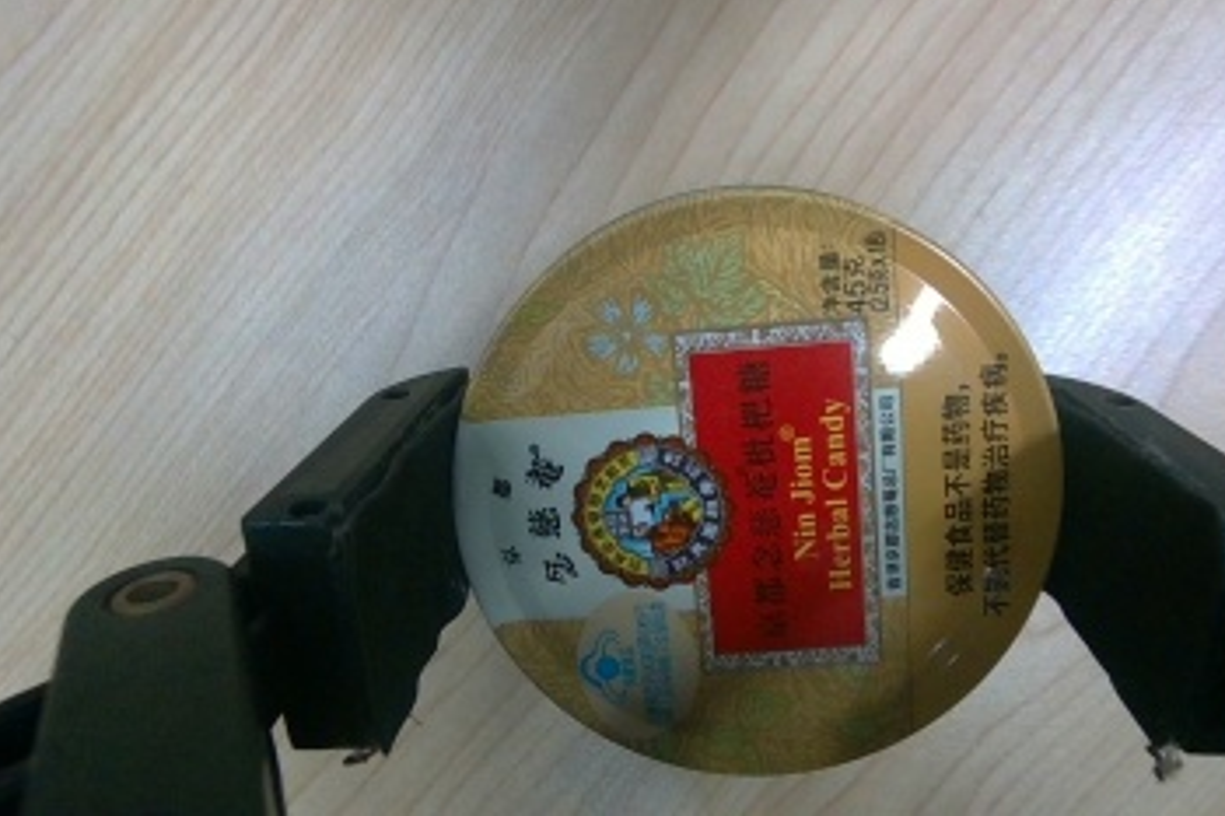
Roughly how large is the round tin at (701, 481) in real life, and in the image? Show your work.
True span ≈ 6.6 cm
Edges: (456, 481), (1058, 481)
Span in pixels = 1058 - 456 = 602 px
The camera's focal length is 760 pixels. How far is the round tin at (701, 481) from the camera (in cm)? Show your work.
Distance = focal length · true span / span in pixels = 760 · 6.6 / 602 = 8.3 cm
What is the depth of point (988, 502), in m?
0.08
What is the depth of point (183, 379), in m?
0.15
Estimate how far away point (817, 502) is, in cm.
8.1
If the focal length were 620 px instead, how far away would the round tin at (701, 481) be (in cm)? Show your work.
Distance = focal length · true span / span in pixels = 620 · 6.6 / 602 = 6.8 cm
